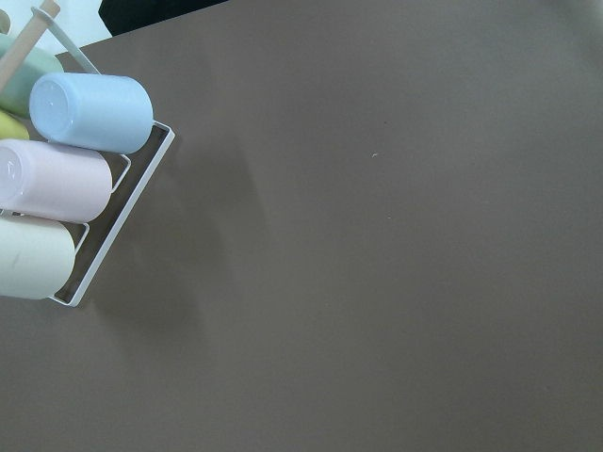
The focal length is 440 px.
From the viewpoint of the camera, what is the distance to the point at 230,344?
1.489 ft

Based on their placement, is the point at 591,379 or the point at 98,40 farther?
the point at 98,40

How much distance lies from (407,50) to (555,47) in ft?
0.588

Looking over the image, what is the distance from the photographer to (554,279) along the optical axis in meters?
0.456

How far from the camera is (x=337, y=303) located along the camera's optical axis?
0.460 metres

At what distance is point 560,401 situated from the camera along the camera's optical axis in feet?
1.389

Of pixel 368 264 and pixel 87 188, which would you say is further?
pixel 368 264

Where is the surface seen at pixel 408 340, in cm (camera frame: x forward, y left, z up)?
(44.6, -10.8, -11.4)

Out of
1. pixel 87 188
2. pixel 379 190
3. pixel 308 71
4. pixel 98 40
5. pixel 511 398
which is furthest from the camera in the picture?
pixel 98 40

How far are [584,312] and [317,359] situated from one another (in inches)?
10.87

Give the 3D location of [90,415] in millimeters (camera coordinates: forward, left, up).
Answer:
(441, 213, -189)

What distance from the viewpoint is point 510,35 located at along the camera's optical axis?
54.0 cm

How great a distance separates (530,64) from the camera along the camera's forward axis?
1.730 feet

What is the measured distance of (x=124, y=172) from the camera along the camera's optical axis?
1.669ft

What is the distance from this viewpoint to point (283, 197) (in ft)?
1.627

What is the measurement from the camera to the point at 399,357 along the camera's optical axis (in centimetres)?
44.2

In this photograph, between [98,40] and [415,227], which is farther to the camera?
[98,40]

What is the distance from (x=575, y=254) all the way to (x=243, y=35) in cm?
46.5

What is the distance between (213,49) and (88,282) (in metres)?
0.320

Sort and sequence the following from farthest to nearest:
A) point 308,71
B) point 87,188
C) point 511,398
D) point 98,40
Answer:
point 98,40, point 308,71, point 511,398, point 87,188

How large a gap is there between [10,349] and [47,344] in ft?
0.132

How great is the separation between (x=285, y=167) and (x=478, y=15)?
31.5cm

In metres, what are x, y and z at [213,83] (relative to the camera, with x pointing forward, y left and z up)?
(0.542, 0.109, 0.180)
